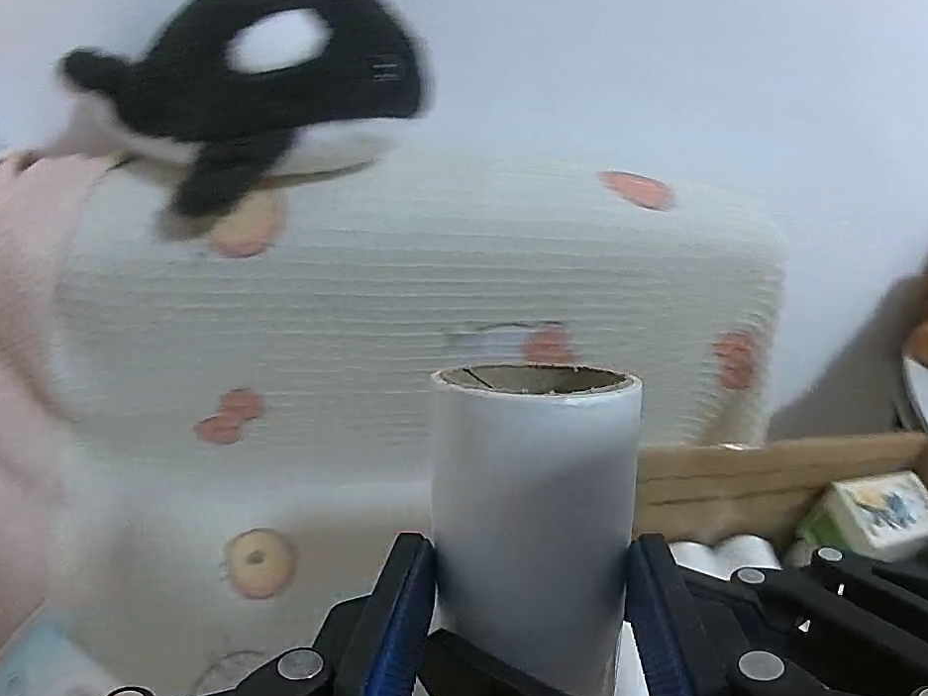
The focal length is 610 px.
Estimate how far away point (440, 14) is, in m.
0.360
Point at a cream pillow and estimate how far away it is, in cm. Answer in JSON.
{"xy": [412, 291], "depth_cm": 36.0}
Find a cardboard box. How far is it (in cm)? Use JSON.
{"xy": [759, 472], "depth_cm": 30.7}
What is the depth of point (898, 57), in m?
0.484
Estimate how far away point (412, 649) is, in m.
0.093
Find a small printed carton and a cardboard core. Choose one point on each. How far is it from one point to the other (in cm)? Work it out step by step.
Small printed carton: pixel (874, 519), depth ≈ 30.8 cm
Cardboard core: pixel (534, 497), depth ≈ 10.2 cm
Offset in the image plane ≈ 19.8 cm
Depth offset = 30.8 − 10.2 = 20.6 cm
Straight-line distance = √(offset in the image plane² + depth offset²) = √(19.8² + 20.6²) = 28.6 cm
